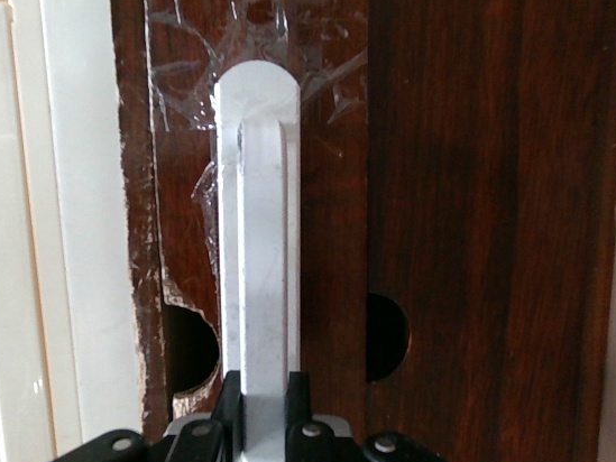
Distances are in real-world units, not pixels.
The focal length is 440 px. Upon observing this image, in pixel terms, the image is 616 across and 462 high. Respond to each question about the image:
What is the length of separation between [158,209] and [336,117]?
78 millimetres

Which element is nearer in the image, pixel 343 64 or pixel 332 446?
pixel 332 446

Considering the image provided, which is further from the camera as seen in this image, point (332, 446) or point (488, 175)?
point (488, 175)

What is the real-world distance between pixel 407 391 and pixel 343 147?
4.33 inches

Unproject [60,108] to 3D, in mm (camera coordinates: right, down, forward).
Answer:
(-98, -48, 167)

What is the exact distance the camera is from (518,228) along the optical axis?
18.8 cm

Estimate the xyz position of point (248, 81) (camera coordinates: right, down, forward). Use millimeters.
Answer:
(-21, -54, 156)

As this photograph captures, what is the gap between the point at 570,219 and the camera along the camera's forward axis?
0.191m

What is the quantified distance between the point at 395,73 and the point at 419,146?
30 mm

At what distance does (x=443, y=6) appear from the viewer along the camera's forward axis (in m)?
0.171

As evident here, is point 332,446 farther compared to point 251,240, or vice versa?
point 251,240

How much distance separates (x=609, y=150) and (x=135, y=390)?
230 mm

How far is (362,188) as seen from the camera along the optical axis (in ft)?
0.579

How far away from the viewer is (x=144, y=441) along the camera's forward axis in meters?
0.108

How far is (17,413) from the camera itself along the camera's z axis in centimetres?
18.5

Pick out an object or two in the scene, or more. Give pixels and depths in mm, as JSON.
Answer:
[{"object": "silver bar handle", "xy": [258, 239], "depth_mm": 139}]

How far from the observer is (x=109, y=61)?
0.166 m

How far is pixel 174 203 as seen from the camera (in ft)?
0.545
